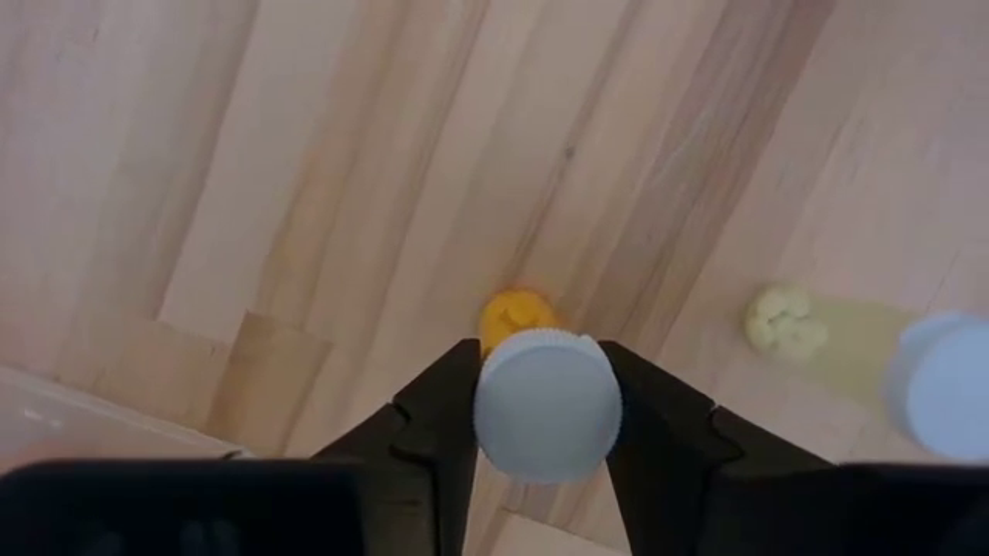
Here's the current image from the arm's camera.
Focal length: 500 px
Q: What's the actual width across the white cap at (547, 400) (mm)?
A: 24
